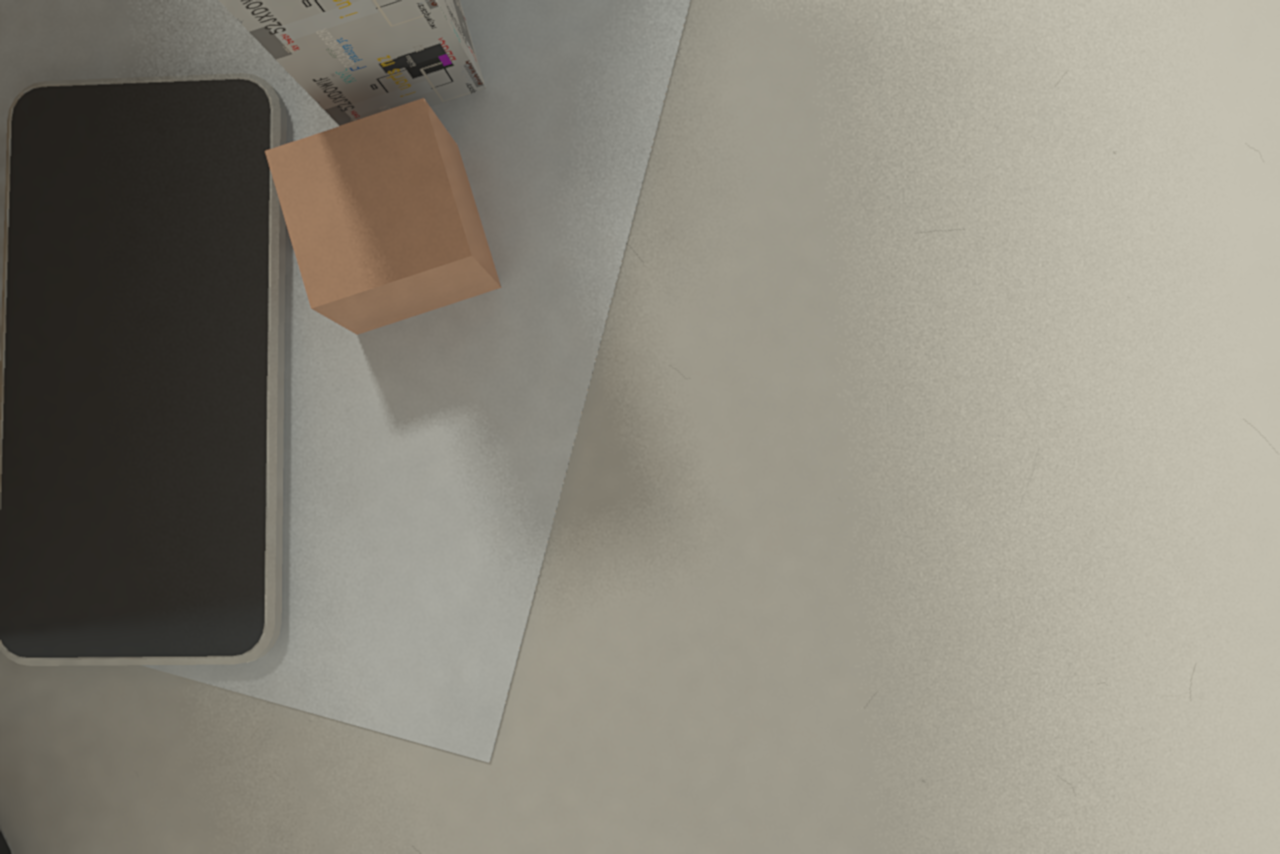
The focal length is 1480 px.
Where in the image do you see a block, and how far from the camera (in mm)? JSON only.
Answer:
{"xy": [382, 218], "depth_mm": 334}

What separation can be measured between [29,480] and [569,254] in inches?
5.69

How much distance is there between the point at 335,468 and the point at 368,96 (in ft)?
0.299

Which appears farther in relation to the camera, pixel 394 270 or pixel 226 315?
pixel 226 315

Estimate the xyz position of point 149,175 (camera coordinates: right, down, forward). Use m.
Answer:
(-0.123, -0.063, 0.371)

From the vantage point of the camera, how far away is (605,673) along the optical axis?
35.9cm

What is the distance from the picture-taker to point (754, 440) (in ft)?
1.186

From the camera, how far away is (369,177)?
1.098 feet

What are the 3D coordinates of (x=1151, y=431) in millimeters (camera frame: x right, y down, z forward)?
(122, 1, 354)

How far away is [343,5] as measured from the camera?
0.305m

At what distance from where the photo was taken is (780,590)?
35.8 cm

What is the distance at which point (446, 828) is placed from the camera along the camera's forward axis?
0.359 meters

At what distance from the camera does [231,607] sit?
0.359m

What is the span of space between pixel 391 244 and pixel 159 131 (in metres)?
0.082

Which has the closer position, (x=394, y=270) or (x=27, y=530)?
(x=394, y=270)

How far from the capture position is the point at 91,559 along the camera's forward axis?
363mm

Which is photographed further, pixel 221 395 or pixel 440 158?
pixel 221 395

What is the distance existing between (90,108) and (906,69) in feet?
0.672
